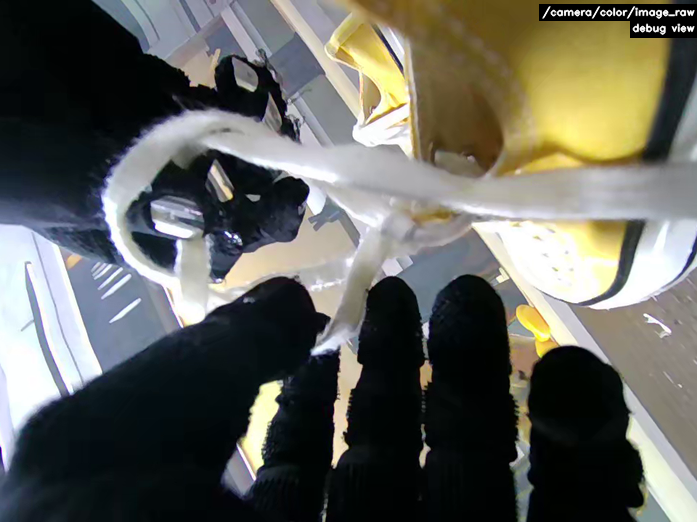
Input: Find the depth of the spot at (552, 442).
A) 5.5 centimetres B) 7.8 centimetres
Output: B
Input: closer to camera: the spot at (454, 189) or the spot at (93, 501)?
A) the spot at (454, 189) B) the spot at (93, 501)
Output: B
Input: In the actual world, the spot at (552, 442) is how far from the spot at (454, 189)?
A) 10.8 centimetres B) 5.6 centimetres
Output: B
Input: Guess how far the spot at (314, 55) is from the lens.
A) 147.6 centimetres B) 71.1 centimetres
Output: B
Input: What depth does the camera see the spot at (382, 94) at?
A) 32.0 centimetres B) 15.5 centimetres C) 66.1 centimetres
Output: A
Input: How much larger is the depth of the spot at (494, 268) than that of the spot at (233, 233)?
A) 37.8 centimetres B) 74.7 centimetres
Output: A
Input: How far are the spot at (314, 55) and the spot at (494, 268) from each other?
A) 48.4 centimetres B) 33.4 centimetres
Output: A
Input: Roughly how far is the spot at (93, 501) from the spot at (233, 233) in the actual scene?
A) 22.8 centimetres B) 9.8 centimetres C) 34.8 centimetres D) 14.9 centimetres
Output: B
